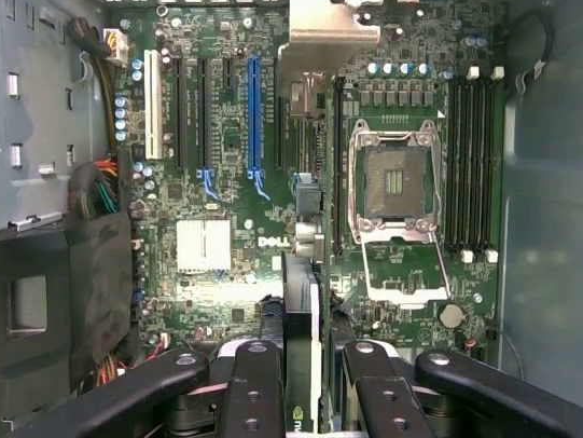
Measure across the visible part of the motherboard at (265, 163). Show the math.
Real span ≈ 30.2 cm
Opposite edges: (134, 163), (500, 163)
Span in pixels = 500 − 134 = 366 px
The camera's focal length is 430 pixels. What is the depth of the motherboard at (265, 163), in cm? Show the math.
Distance from the camera = focal length × real span ÷ span in pixels = 430 × 30.2 ÷ 366 = 35.5 cm
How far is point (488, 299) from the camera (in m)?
0.360
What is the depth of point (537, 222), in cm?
30.8
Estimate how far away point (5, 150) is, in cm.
22.4
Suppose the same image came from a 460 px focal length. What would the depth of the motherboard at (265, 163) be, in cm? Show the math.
Distance from the camera = focal length × real span ÷ span in pixels = 460 × 30.2 ÷ 366 = 38.0 cm
